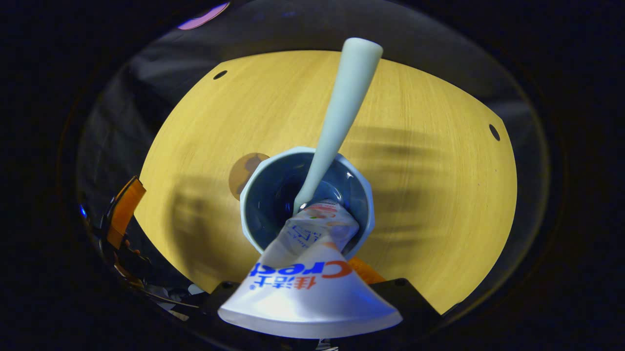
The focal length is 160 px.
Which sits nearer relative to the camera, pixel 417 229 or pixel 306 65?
pixel 417 229

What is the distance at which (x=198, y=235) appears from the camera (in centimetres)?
21.0

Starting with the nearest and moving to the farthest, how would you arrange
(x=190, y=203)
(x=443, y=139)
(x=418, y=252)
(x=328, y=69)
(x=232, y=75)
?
(x=418, y=252), (x=443, y=139), (x=190, y=203), (x=328, y=69), (x=232, y=75)

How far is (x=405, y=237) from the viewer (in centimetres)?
16.6

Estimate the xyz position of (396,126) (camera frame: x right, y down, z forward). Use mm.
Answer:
(132, -95, 207)

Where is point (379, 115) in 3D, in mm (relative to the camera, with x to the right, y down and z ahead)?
(107, -117, 215)

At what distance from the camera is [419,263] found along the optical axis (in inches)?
5.91

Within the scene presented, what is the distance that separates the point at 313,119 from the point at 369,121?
0.09m

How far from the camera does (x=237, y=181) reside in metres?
0.22

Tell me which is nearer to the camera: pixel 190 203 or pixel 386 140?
pixel 386 140

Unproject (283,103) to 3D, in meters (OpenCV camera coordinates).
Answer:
(-0.051, -0.157, 0.249)

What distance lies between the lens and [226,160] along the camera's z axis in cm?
23.6

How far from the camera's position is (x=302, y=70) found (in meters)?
0.27

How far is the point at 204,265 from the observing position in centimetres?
19.4

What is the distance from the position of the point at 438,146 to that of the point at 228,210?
0.35 m

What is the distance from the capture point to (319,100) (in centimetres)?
23.9

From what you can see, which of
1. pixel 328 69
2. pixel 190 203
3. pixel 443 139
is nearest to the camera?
pixel 443 139

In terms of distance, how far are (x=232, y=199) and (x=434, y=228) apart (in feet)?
0.99

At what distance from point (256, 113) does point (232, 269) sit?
12.25 inches

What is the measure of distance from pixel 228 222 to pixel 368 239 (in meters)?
0.20

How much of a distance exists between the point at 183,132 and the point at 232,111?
0.536ft

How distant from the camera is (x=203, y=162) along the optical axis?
0.24 meters

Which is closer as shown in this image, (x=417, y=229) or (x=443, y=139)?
(x=417, y=229)
